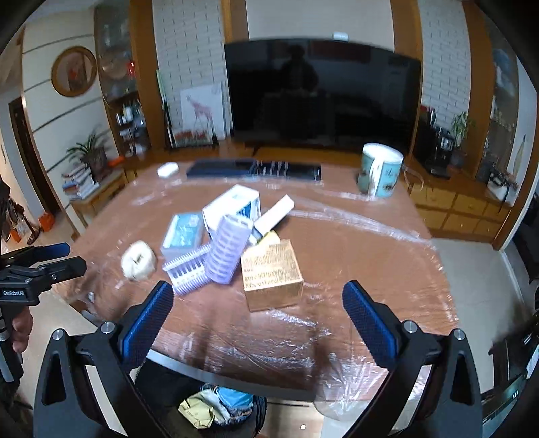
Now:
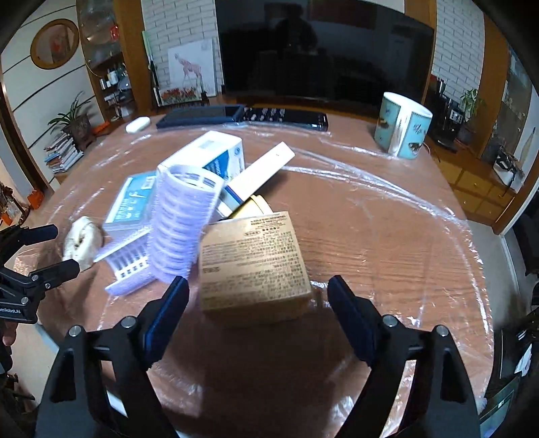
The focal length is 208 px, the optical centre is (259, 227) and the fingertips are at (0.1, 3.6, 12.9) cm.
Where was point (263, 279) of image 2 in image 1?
[277, 274]
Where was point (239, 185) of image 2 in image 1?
[260, 225]
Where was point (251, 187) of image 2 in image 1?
[268, 226]
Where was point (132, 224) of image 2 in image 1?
[185, 249]
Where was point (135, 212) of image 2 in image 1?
[187, 241]
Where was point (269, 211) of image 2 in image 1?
[279, 240]
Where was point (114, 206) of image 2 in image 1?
[167, 236]
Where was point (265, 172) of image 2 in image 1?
[276, 217]
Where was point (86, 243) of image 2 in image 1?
[146, 260]
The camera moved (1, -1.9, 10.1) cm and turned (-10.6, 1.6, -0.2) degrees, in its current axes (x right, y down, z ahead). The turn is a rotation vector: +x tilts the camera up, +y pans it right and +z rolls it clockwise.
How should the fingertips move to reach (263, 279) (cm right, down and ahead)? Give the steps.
Match in image 1: (277, 274)
Lens distortion: small
With the camera's turn undone = (277, 274) rotated by (10.6, -1.6, 0.2) degrees = (271, 235)
Shift in y = 235 - 279 = -44 px
Pixels from centre = 235 - 227 = 8 px
Depth = (focal length × move down - pixels from centre × move ahead) / shift = (208 × (-1.9) - 8 × 10.1) / (-44) = (-395.2 - 80.8) / (-44) = -476 / (-44) = 10.8 cm
Right of the camera = (x - centre x) × depth / focal length = (263 - 259) × 10.8 / 208 = 0.2 cm
Down from the camera = (y - centre y) × depth / focal length = (279 - 227) × 10.8 / 208 = 2.7 cm
From the fingertips = (right, down, depth) - fingertips = (0.2, 2.7, 10.8) - (0.1, 3.6, 12.9) = (0.1, -0.9, -2.1) cm
If I closed now, would that point be between the fingertips? maybe
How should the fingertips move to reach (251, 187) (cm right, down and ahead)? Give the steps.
Match in image 1: (268, 226)
Lens distortion: small
With the camera's turn undone = (268, 226) rotated by (10.6, -1.6, 0.2) degrees = (262, 187)
Shift in x = 262 - 251 = 11 px
Pixels from centre = 262 - 259 = 3 px
Depth = (focal length × move right - pixels from centre × move ahead) / shift = (208 × 1 - 3 × 10.1) / 11 = (208 - 30.3) / 11 = 177.7 / 11 = 16.2 cm
Right of the camera = (x - centre x) × depth / focal length = (251 - 259) × 16.2 / 208 = -0.6 cm
Down from the camera = (y - centre y) × depth / focal length = (187 - 227) × 16.2 / 208 = -3.1 cm
From the fingertips = (right, down, depth) - fingertips = (-0.6, -3.1, 16.2) - (0.1, 3.6, 12.9) = (-0.7, -6.7, 3.3) cm
If I closed now, would that point be between the fingertips? no
